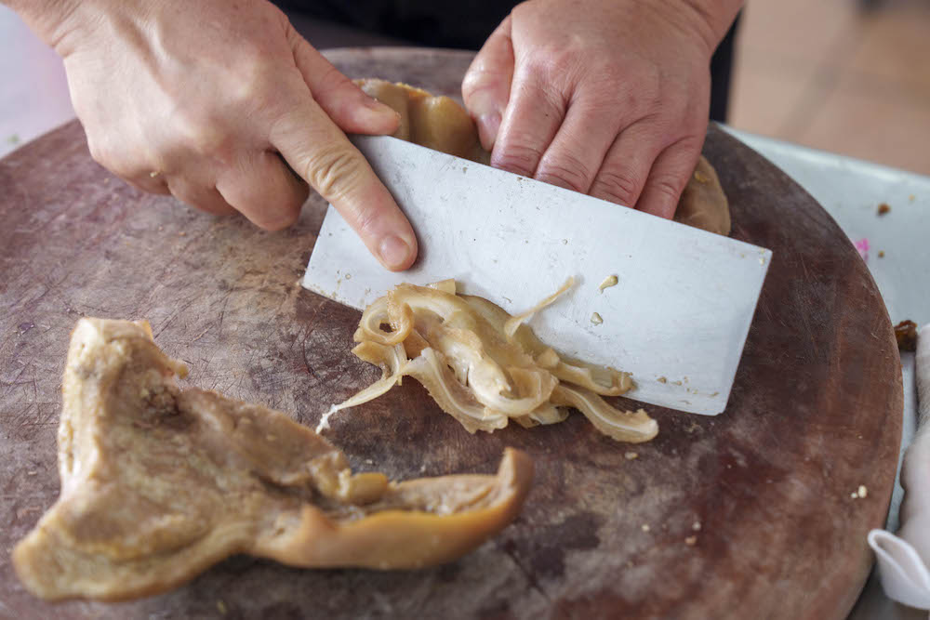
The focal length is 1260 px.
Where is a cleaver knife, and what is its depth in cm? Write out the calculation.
Pixel: (549, 247)
Endpoints: (329, 206), (746, 333)
Span in the image = sqrt((746 - 329)**2 + (333 - 206)**2) = 436 px
Actual span ~ 20.7 cm
Depth = focal length * actual span / span in the image = 1260 * 20.7 / 436 = 59.8 cm
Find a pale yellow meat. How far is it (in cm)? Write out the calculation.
Pixel: (225, 486)
Endpoints: (61, 464), (508, 520)
Span in the image = sqrt((508 - 61)**2 + (520 - 464)**2) = 450 px
Actual span ~ 18.5 cm
Depth = focal length * actual span / span in the image = 1260 * 18.5 / 450 = 51.8 cm
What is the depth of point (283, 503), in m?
0.52
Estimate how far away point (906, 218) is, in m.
0.75
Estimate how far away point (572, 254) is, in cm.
59.8
